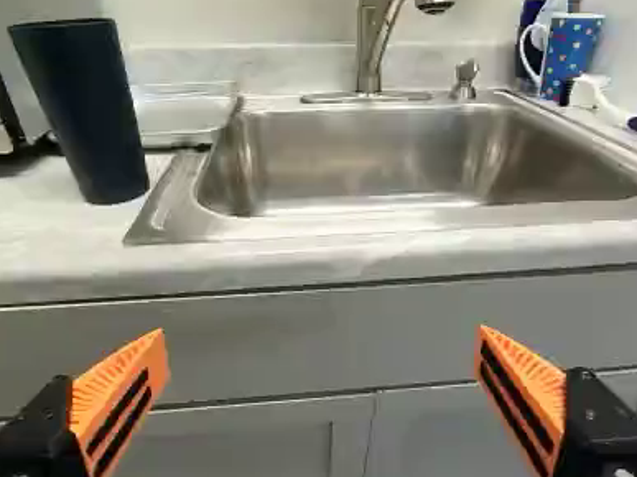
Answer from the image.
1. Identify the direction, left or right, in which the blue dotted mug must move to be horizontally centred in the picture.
Left
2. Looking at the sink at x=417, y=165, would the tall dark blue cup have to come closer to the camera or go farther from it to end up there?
Farther
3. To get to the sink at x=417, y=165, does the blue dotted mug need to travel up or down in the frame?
Down
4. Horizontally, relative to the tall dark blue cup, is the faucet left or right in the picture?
Right
